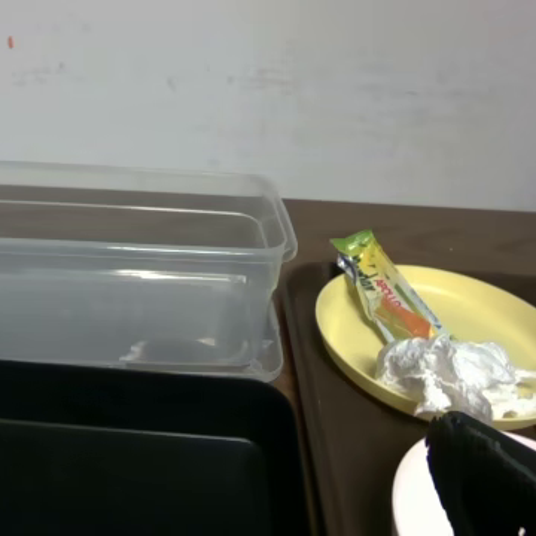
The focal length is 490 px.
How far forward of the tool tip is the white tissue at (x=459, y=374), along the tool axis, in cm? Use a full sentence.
The remaining forward travel before the fingers are even with the white tissue at (x=459, y=374) is 15.5cm.

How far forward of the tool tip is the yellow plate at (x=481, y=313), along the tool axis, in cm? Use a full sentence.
The remaining forward travel before the fingers are even with the yellow plate at (x=481, y=313) is 27.4cm.

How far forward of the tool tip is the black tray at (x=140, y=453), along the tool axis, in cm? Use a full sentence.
The remaining forward travel before the fingers are even with the black tray at (x=140, y=453) is 13.4cm.

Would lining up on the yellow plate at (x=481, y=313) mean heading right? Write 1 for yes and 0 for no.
1

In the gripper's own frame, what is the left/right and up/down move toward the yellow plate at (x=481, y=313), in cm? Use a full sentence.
Aligning the claw with the yellow plate at (x=481, y=313) in the end effector's frame takes 22.9cm to the right and 13.7cm down.

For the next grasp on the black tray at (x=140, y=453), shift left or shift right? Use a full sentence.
In the photo, the black tray at (x=140, y=453) is found to the left of the gripper.

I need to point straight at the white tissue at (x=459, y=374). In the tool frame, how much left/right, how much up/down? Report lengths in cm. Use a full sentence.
The in-plane displacement from the gripper axis to the white tissue at (x=459, y=374) amounts to 14.8cm to the right and 10.6cm down.

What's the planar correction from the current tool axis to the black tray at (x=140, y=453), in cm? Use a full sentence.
The sideways and vertical offset from the gripper's axis to the black tray at (x=140, y=453) is 3.8cm to the left and 14.7cm down.

